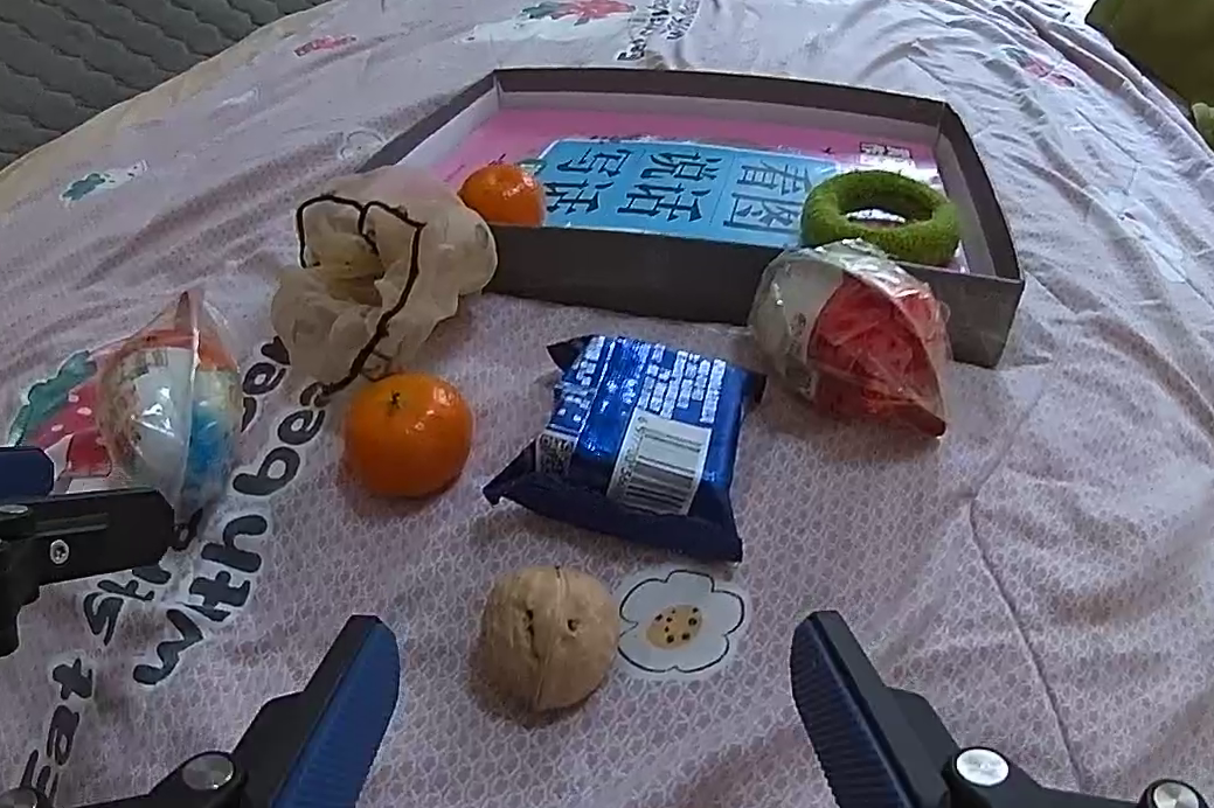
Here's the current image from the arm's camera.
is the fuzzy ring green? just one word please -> yes
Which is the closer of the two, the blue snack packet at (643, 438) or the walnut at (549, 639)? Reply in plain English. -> the walnut
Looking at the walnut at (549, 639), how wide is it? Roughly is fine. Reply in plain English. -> Around 32 mm across.
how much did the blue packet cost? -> the photo doesn't show a price, so i can't tell what it cost.
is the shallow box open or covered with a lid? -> it's open, with no lid on it.
